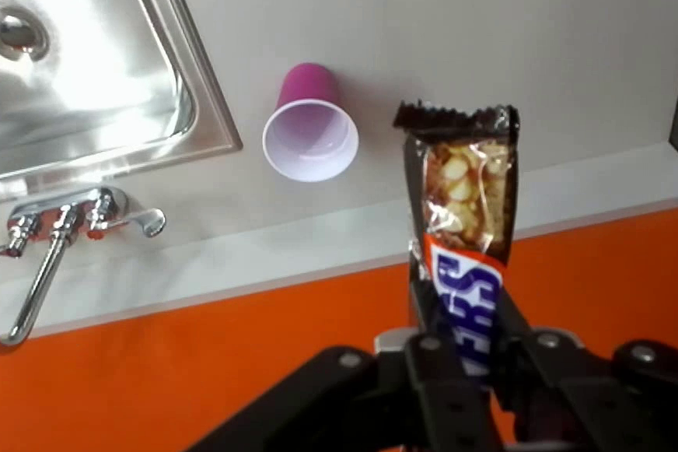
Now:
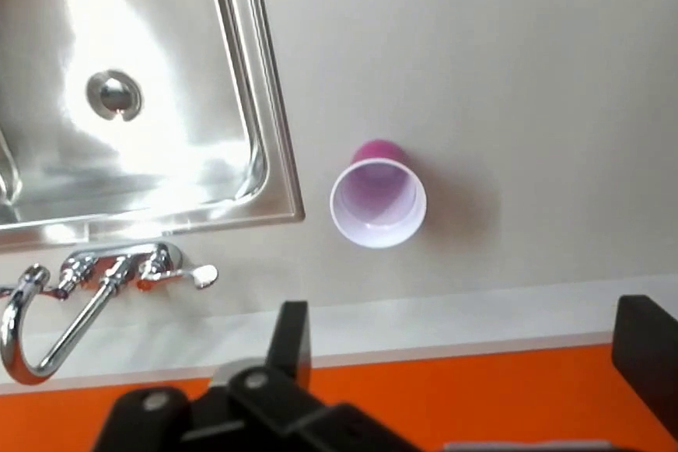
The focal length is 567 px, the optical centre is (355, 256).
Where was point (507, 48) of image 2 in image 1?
out of view
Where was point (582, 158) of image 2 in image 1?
[511, 58]
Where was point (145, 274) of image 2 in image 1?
[93, 222]
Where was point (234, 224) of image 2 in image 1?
[172, 161]
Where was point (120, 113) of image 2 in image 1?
[27, 52]
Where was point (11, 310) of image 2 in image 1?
out of view
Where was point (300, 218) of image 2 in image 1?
[238, 148]
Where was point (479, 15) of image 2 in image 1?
out of view
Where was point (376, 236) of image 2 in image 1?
[313, 167]
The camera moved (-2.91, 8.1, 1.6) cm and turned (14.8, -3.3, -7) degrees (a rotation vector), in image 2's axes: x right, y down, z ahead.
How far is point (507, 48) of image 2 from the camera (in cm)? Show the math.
Match in image 1: out of view, so can't triangulate
Estimated depth ≈ 58.5 cm
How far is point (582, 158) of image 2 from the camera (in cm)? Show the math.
Match in image 1: (511, 58)
Lens distortion: small
Without the rotation = (511, 58) rotated by (-14.8, 3.3, 7) degrees = (552, 231)
Shift in y = 231 - 158 = 73 px
Pixels from centre = 231 - 256 = -25 px
Depth = (focal length × move down - pixels from centre × move ahead) / shift = (567 × 8.1 - (-25) × 1.6) / 73 = (4592.7 - (-40)) / 73 = 4632.7 / 73 = 63.5 cm
